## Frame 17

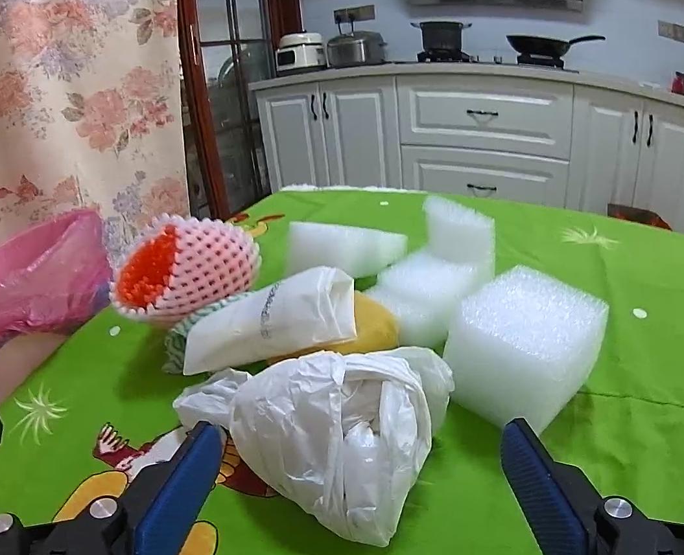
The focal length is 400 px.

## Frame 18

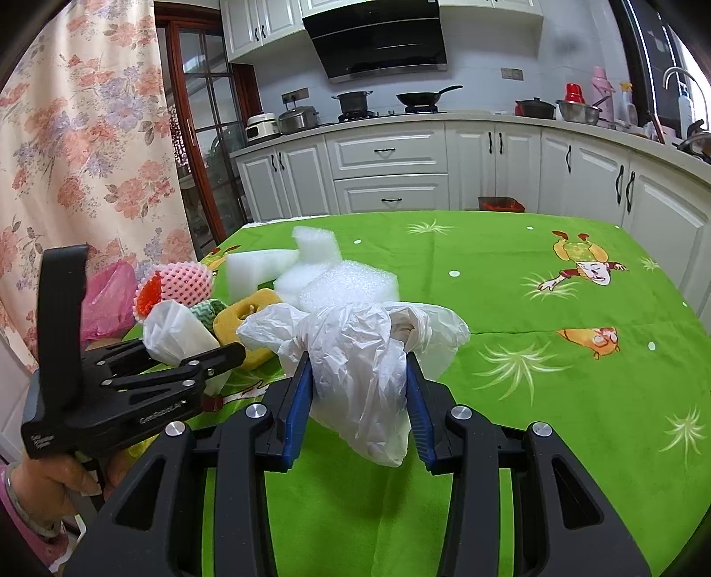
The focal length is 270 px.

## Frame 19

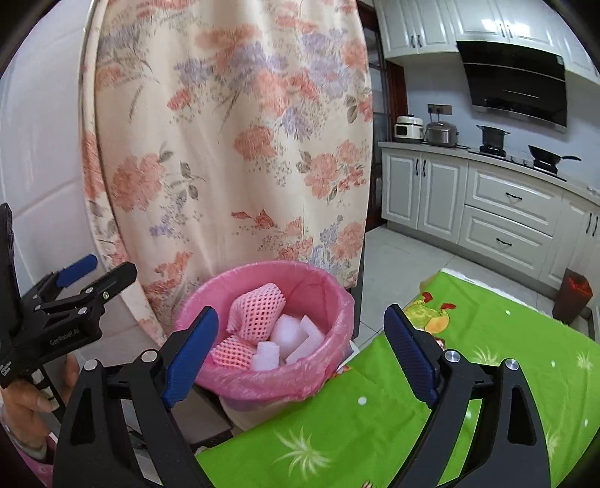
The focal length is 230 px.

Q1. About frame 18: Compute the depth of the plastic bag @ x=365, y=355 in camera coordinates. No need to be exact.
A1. Along the camera's viewing axis, the plastic bag @ x=365, y=355 is 10 cm out.

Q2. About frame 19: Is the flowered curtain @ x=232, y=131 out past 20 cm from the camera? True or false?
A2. true

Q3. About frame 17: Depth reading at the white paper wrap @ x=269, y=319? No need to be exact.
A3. The white paper wrap @ x=269, y=319 has a depth from the camera of 18 cm.

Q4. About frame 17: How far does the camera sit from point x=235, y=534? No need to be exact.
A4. From where the picture was taken, point x=235, y=534 is about 14 cm away.

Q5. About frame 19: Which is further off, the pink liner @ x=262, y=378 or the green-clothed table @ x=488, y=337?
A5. Between the pink liner @ x=262, y=378 and the green-clothed table @ x=488, y=337, the greater distance from the camera belongs to the green-clothed table.

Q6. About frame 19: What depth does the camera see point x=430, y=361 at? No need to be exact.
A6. The distance between the lens and point x=430, y=361 is 7 cm.

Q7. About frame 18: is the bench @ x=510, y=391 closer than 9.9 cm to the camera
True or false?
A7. false

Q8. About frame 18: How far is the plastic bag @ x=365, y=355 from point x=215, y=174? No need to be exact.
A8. From the plastic bag @ x=365, y=355 to point x=215, y=174 it is 231 cm.

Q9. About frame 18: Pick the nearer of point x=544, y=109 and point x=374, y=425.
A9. From the camera's viewpoint, the closer of point x=544, y=109 and point x=374, y=425 is point x=374, y=425.

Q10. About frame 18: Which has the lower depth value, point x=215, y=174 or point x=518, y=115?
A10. Of point x=215, y=174 and point x=518, y=115, the camera is closer to point x=518, y=115.

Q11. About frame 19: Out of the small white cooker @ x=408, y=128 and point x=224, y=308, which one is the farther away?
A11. Given the small white cooker @ x=408, y=128 and point x=224, y=308, the farther one from the lens is the small white cooker @ x=408, y=128.

